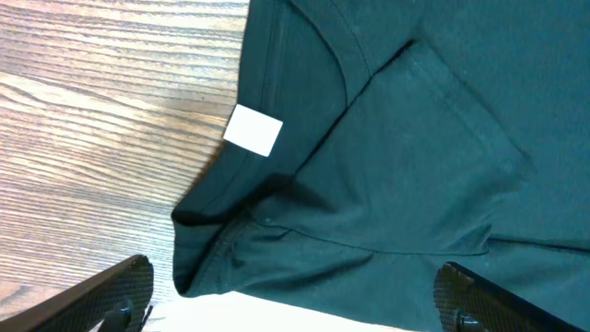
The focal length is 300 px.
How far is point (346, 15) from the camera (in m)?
0.20
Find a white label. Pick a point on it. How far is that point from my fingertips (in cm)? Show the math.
Where the fingertips would meet: pixel (293, 272), depth ≈ 9.5 cm
White label: pixel (253, 129), depth ≈ 21.2 cm
Forward = object depth − fingertip depth = 21.2 − 9.5 = 11.7 cm
Right of the fingertips ≈ -3.0 cm
Down from the fingertips ≈ -6.0 cm
Straight-line distance = √(forward² + right² + down²) = √(11.7² + (-3.0)² + (-6.0)²) = 13.5 cm
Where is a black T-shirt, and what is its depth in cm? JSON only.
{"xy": [422, 173], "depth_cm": 23.5}
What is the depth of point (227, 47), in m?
0.20
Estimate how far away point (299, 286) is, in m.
0.25
